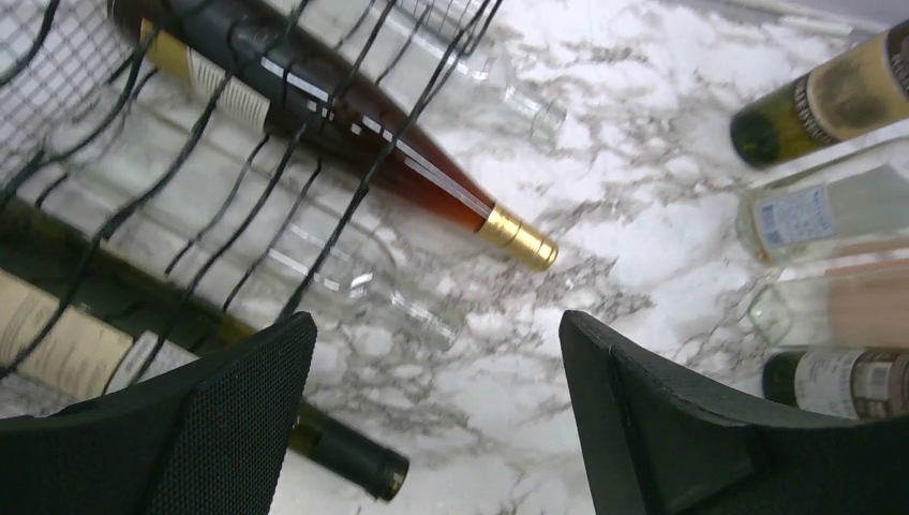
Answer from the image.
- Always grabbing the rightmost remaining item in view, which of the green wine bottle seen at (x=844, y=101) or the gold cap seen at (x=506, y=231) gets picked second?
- the gold cap
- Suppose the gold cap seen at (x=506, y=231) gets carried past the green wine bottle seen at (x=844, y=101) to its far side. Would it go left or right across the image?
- right
